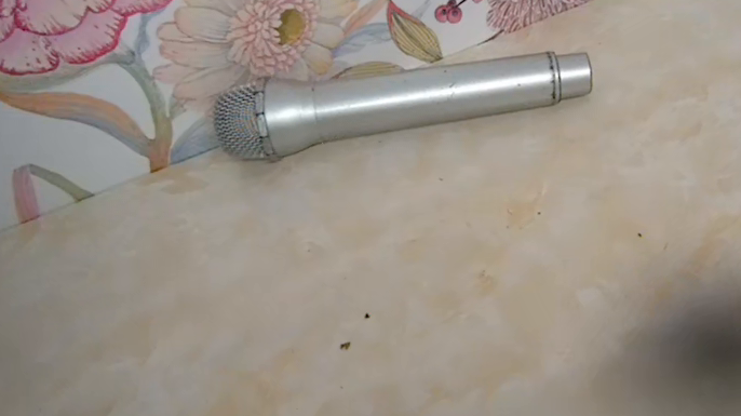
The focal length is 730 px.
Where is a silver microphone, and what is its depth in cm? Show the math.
Position in the image: (273, 119)
Opposite edges: (215, 130), (586, 56)
Size in the image = sqrt((586 - 215)^2 + (130 - 56)^2) = 378 px
Actual size: about 22.7 cm
Distance = focal length * actual size / size in the image = 730 * 22.7 / 378 = 43.8 cm
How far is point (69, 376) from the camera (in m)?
0.366
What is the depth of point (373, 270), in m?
0.387
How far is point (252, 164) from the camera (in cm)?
45.8
